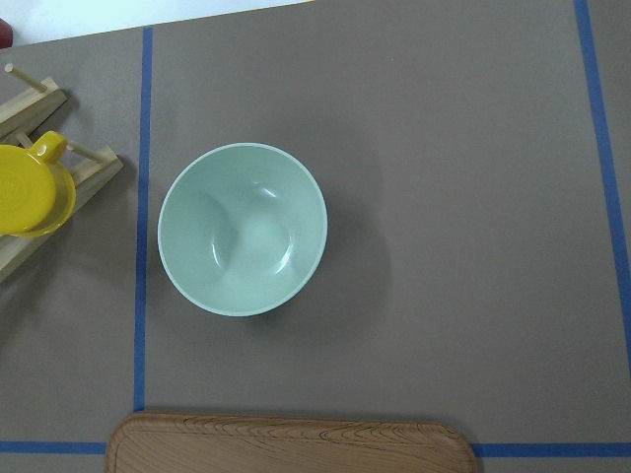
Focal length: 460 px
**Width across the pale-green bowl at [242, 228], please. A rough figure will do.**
around 13 cm

